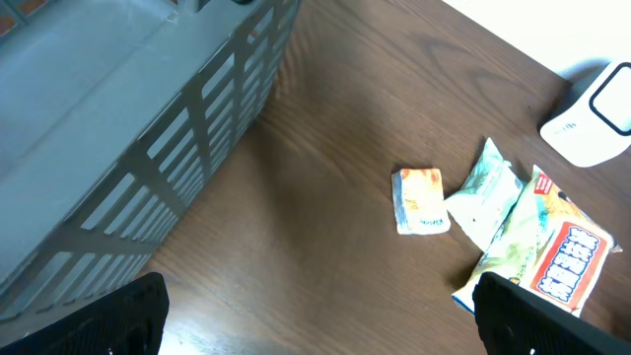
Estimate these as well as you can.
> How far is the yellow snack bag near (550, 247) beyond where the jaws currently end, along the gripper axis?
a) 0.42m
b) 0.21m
b)
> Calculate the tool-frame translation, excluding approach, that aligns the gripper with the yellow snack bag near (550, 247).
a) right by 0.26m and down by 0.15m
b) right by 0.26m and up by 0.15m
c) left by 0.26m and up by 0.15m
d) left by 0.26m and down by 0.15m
a)
